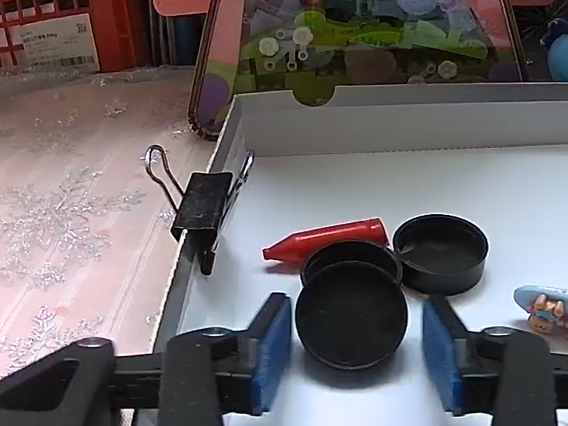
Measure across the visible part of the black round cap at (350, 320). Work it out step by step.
Actual size: about 3.3 cm
Edges: (350, 261), (350, 370)
Apparent size = 370 - 261 = 109 px
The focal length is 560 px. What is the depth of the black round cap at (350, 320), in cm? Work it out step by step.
Depth = focal length * actual size / apparent size = 560 * 3.3 / 109 = 17.0 cm
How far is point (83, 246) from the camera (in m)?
0.210
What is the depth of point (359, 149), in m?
0.270
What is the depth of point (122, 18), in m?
0.344
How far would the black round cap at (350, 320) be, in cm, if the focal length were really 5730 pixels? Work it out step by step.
Depth = focal length * actual size / apparent size = 5730 * 3.3 / 109 = 173.5 cm
